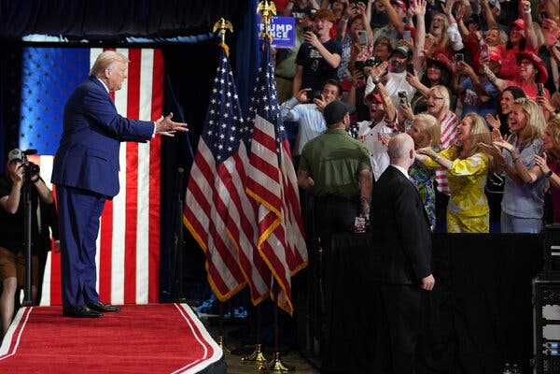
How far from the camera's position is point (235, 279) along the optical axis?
954cm

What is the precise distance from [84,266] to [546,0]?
23.9ft

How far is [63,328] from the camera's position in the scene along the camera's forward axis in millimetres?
6684

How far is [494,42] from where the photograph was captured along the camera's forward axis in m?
11.9

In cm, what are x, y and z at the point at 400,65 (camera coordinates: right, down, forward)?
(132, -132, 1119)

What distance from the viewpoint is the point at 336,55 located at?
37.3ft

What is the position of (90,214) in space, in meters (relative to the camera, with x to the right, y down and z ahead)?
(-1.34, 0.19, 7.26)

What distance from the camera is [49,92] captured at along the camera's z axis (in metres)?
11.1

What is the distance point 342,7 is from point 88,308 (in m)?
6.34

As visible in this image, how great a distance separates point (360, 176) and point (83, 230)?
110 inches

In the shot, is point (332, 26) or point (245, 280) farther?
point (332, 26)

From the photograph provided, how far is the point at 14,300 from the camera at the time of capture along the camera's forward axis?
32.4 feet

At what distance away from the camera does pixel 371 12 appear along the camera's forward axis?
498 inches

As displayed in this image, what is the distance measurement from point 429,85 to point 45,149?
4.24 metres

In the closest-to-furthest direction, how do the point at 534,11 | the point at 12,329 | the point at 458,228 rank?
the point at 12,329 < the point at 458,228 < the point at 534,11

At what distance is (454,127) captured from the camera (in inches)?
395

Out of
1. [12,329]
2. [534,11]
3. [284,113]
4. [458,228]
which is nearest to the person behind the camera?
[12,329]

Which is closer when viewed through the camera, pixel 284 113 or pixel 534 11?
pixel 284 113

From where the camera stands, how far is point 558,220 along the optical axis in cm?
854

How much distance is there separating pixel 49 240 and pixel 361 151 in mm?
3257

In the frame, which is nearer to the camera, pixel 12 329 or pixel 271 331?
pixel 12 329

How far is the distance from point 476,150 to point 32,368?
4.93 meters

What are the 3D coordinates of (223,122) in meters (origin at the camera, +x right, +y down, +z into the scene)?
(-0.53, -0.61, 9.60)
